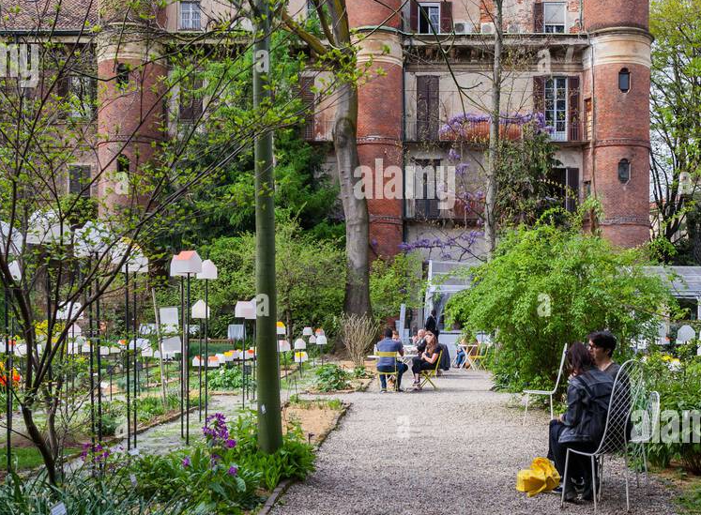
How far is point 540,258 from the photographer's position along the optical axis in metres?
11.4

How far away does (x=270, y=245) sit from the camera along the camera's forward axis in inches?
304

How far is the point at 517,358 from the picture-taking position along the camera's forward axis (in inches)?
477

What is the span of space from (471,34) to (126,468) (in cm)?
2685

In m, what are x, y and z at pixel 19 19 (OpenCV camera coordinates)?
(-2.67, -1.93, 6.94)

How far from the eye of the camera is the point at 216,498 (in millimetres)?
6051

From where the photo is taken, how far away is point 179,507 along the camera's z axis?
17.4 feet

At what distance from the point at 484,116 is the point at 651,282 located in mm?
20341

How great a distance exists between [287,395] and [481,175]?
1768cm

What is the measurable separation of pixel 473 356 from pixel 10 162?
58.5 ft

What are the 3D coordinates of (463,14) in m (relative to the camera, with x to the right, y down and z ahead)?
(4.25, -9.16, 31.22)

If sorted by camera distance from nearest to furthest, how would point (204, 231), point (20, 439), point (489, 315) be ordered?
1. point (20, 439)
2. point (489, 315)
3. point (204, 231)

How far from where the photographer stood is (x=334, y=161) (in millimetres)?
30840

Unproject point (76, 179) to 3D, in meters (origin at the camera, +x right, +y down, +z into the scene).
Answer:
(-1.75, -0.50, 5.52)

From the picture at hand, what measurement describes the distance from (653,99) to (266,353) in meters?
31.6

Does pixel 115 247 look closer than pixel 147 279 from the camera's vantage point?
Yes

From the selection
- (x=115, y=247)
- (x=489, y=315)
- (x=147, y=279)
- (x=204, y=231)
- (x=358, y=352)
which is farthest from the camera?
(x=204, y=231)

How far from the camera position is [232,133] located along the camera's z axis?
5.37m

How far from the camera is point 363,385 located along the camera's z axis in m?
16.8

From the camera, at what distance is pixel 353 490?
24.4 ft

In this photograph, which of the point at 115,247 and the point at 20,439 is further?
the point at 20,439

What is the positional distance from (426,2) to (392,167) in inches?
277

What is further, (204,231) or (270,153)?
(204,231)
